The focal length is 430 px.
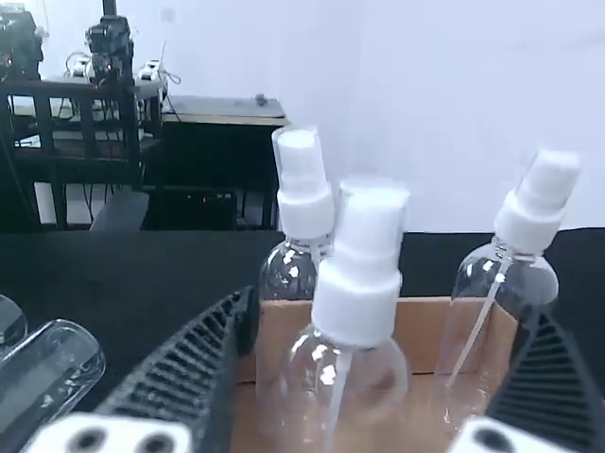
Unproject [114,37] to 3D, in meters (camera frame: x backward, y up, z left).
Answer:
(-1.204, 0.520, 0.512)

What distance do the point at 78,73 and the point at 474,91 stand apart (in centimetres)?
125.4

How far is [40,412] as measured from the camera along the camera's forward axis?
0.202 metres

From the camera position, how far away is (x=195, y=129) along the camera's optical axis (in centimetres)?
171.0

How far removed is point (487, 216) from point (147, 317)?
60.0 cm

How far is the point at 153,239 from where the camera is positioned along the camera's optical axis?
0.375m

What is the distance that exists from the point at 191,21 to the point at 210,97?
0.924ft

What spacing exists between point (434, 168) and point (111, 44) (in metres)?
0.952

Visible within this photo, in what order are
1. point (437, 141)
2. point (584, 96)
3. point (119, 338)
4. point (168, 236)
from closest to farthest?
point (119, 338) < point (168, 236) < point (584, 96) < point (437, 141)

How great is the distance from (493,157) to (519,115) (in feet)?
0.265

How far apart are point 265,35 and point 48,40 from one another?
29.67 inches

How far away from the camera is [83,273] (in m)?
0.320

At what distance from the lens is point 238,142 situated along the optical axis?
1.732 metres

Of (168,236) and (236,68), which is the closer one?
(168,236)

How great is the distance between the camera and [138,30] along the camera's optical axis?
1619 millimetres

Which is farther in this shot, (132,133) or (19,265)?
(132,133)

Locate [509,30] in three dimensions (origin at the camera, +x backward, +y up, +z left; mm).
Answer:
(-622, 279, -308)

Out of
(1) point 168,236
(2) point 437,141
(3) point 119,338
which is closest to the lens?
(3) point 119,338

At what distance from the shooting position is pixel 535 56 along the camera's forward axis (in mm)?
580

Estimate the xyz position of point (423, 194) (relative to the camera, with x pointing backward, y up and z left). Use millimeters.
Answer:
(-918, 60, -269)

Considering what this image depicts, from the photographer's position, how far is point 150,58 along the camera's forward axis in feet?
5.456

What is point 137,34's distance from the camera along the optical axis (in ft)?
5.330

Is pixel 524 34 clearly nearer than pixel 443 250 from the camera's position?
No
